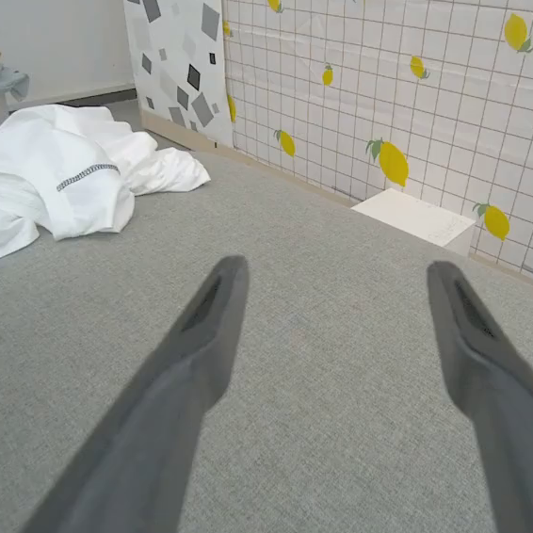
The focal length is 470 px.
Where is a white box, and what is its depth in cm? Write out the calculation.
Location: (406, 213)
Edge pixels: (367, 199), (471, 238)
Apparent span = √((471 - 367)² + (238 - 199)²) = 111 px
Real span ≈ 23.4 cm
Depth = focal length · real span / apparent span = 470 · 23.4 / 111 = 99.1 cm
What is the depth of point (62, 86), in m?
1.854
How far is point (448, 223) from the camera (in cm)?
94.7
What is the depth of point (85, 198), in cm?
41.3
